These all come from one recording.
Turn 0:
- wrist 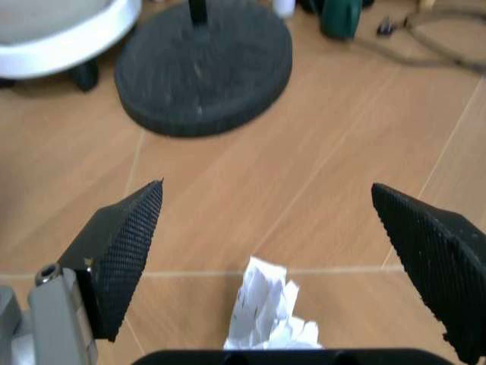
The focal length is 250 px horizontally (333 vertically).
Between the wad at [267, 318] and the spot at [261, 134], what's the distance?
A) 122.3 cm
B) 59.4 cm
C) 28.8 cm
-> C
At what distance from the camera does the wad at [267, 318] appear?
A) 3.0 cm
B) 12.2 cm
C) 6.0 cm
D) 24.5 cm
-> D
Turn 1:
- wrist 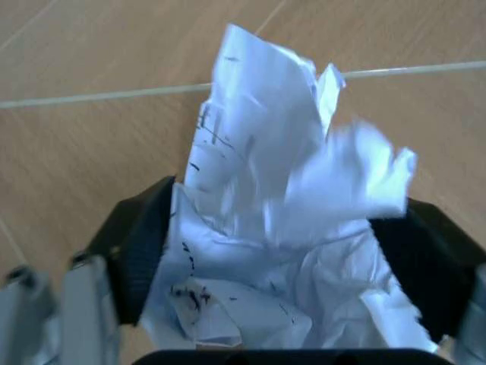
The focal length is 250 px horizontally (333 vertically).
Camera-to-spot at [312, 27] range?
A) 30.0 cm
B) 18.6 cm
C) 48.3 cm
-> B
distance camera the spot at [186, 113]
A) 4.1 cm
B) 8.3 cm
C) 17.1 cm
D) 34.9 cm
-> C
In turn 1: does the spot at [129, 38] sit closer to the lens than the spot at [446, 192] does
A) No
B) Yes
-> A
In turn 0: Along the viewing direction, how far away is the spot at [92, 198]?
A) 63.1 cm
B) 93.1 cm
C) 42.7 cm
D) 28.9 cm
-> C
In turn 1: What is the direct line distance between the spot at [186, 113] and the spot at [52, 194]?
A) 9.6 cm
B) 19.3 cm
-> A
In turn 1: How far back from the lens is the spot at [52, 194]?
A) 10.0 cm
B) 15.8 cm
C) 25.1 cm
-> B
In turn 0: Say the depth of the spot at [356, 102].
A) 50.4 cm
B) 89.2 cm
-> A
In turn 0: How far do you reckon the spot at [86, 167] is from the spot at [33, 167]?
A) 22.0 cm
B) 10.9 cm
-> B
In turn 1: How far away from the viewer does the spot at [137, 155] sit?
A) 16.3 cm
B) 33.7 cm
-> A
